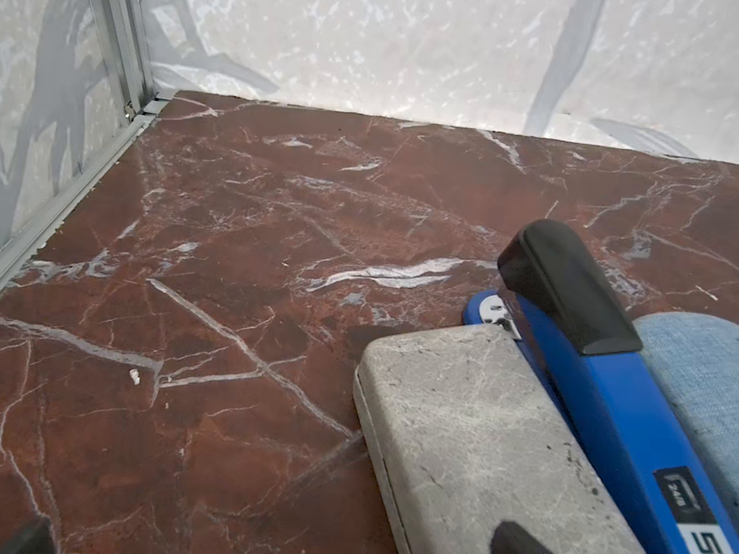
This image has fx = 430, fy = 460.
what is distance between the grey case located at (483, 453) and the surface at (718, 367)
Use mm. Approximately 112 millimetres.
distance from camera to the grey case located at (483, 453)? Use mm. The depth is 161 millimetres.
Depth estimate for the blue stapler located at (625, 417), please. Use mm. I'd estimate 171 millimetres.
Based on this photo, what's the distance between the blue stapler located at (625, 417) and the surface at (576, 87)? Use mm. approx 332 millimetres
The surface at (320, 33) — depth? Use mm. 401 millimetres, roughly.
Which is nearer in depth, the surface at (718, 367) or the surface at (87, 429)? The surface at (87, 429), I think.
